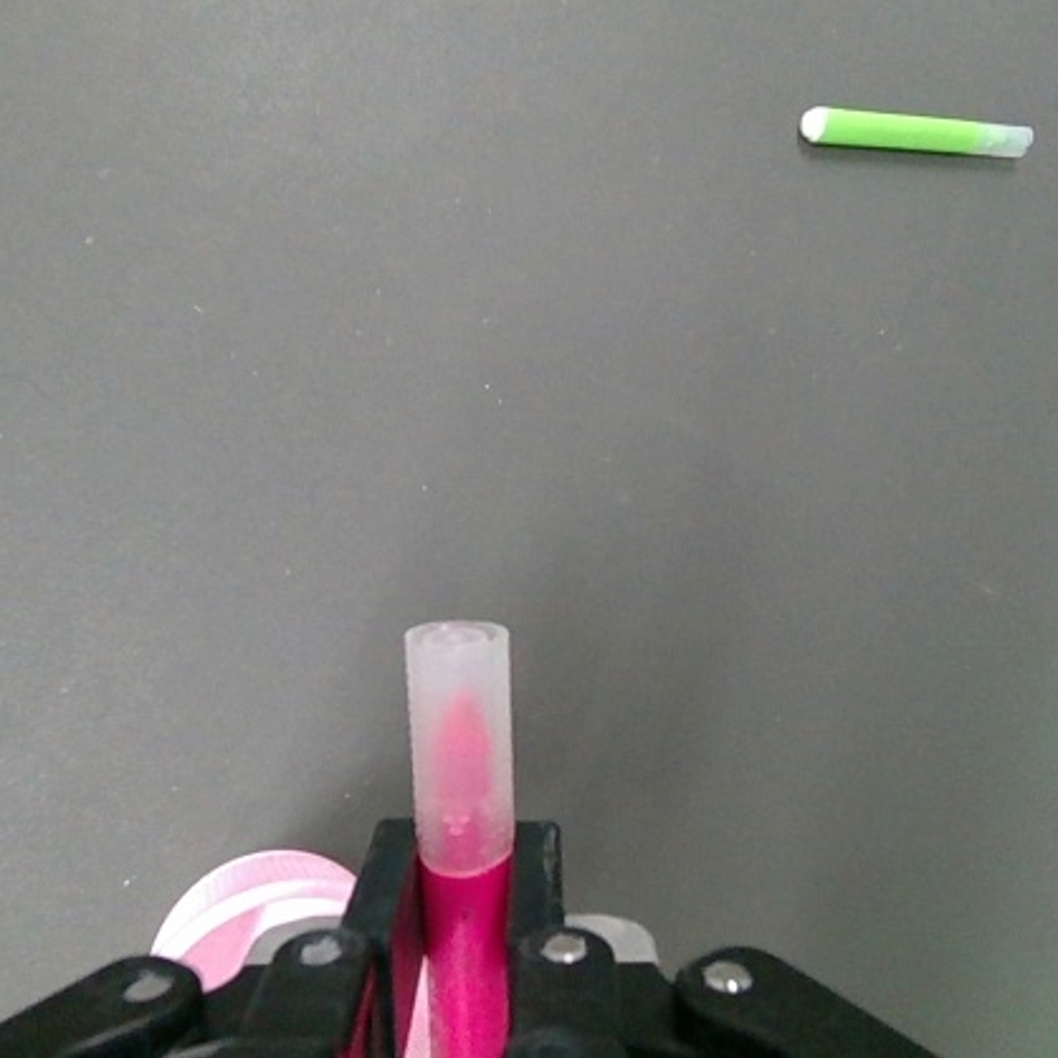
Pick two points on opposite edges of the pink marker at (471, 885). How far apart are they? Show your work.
Actual span: about 1.2 cm
Endpoints: (423, 887), (506, 884)
Apparent span = sqrt((506 - 423)^2 + (887 - 884)^2) = 83 px
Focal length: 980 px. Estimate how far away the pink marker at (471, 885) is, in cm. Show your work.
Depth = focal length * actual span / apparent span = 980 * 1.2 / 83 = 14.2 cm
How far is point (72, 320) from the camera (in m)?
0.350
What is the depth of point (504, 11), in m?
0.427
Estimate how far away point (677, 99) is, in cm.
44.7
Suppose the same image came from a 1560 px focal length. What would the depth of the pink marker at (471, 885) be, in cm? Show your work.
Depth = focal length * actual span / apparent span = 1560 * 1.2 / 83 = 22.6 cm
